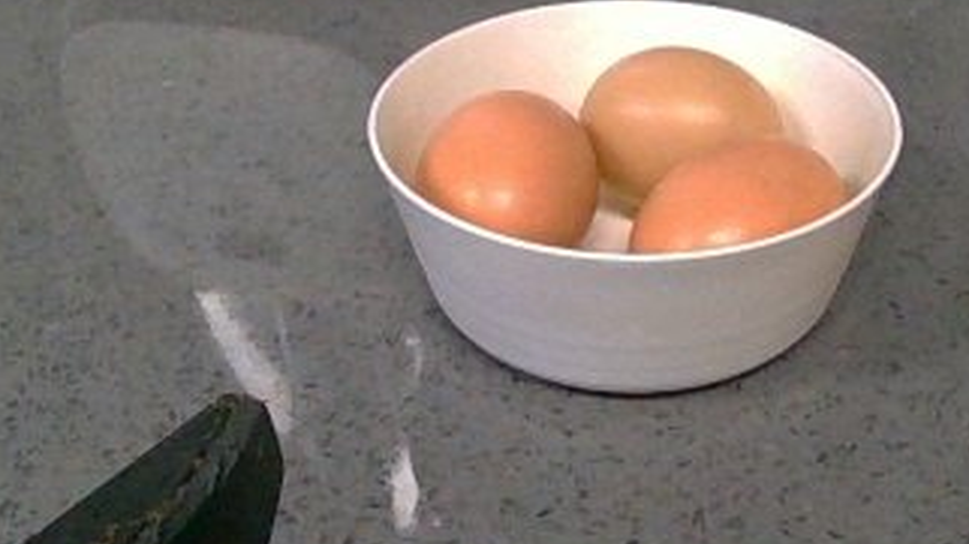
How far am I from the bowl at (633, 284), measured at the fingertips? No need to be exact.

Around 0.13 m, I'd say.

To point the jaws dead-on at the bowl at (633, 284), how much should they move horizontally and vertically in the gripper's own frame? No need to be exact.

Go 0.01 m left and 0.06 m down.

